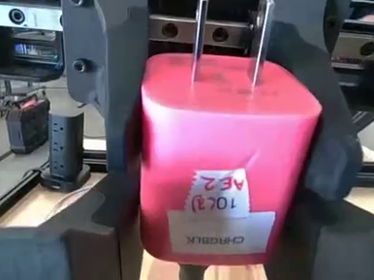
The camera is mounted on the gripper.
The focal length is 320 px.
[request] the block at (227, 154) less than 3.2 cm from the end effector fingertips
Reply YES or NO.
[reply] NO
